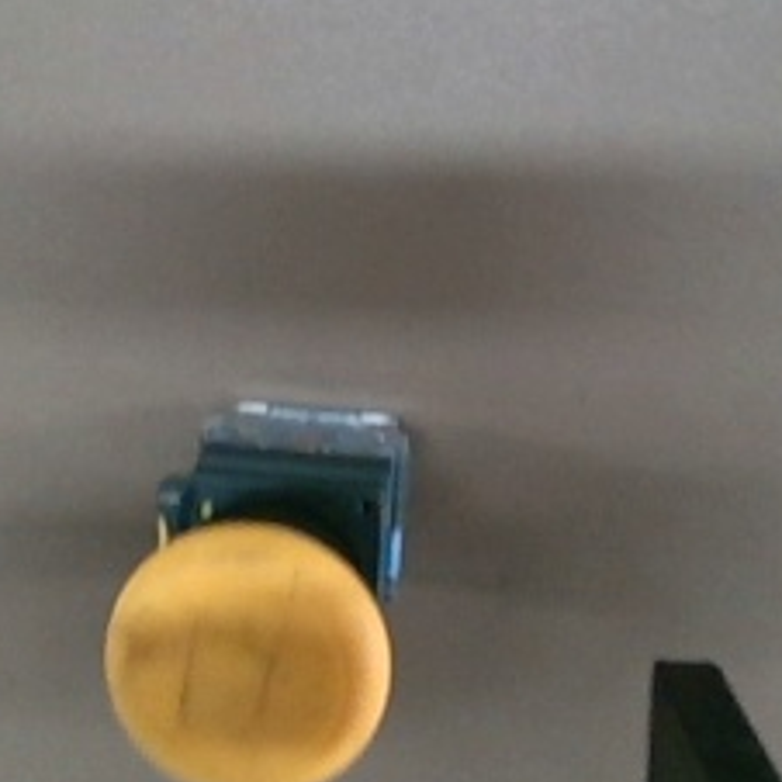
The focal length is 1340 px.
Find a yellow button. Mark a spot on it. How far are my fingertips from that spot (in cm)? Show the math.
Where the fingertips would meet: pixel (270, 697), depth ≈ 16.4 cm
Yellow button: pixel (247, 645), depth ≈ 17.8 cm
Forward = object depth − fingertip depth = 17.8 − 16.4 = 1.4 cm
Right of the fingertips ≈ -0.4 cm
Down from the fingertips ≈ -0.2 cm
Straight-line distance = √(forward² + right² + down²) = √(1.4² + (-0.4)² + (-0.2)²) = 1.5 cm
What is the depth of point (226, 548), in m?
0.18
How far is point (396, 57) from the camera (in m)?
0.24
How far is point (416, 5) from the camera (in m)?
0.24
